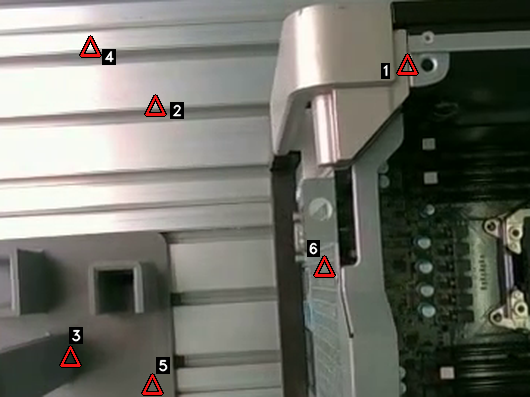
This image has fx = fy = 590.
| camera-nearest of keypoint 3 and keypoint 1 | Keypoint 1. |
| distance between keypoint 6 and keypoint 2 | 185 mm. |
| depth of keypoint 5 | 354 mm. |
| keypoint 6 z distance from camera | 252 mm. |
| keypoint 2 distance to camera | 383 mm. |
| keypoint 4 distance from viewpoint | 387 mm. |
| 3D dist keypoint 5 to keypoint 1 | 246 mm. |
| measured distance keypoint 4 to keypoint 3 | 199 mm. |
